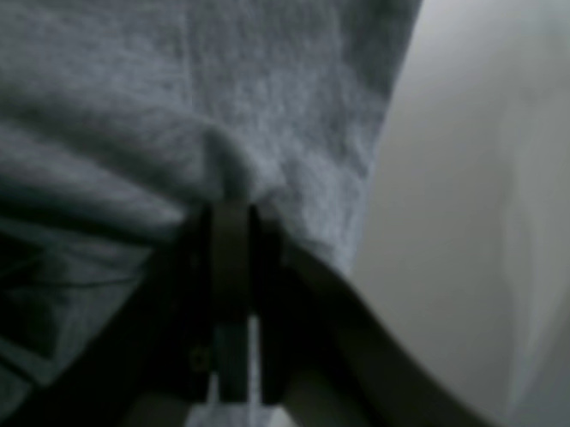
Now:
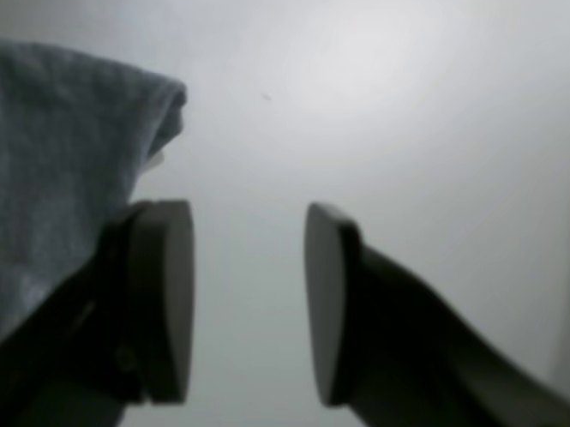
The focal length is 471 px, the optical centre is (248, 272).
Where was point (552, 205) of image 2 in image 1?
out of view
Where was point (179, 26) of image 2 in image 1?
out of view
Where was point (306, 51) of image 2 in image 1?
out of view
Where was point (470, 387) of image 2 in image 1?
on the gripper
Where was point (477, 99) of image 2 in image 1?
out of view
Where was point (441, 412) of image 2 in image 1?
on the gripper
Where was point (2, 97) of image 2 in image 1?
out of view
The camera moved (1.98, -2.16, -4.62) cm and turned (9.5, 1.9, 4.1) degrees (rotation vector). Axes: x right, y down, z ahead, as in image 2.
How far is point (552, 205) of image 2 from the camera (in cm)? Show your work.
In image 1: out of view, so can't triangulate
Depth by eye ≈ 39.2 cm
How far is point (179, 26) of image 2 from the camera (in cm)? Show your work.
In image 1: out of view, so can't triangulate
Depth by eye ≈ 24.0 cm
